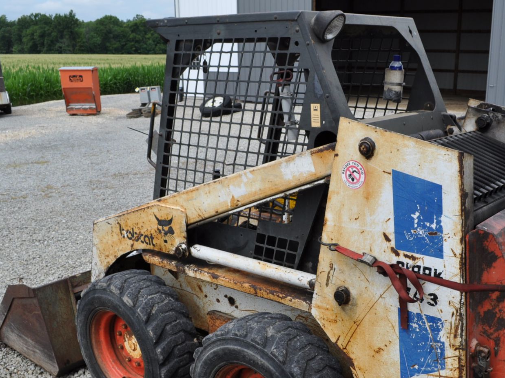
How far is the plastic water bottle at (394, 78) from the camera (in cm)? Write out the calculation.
Edges: (396, 54), (391, 101)
Actual size ≈ 24.0 cm
Size in pixels = √((396 - 391)² + (101 - 54)²) = 47 px
Focal length ≈ 630 px
Distance = focal length · actual size / size in pixels = 630 · 24.0 / 47 = 321.7 cm
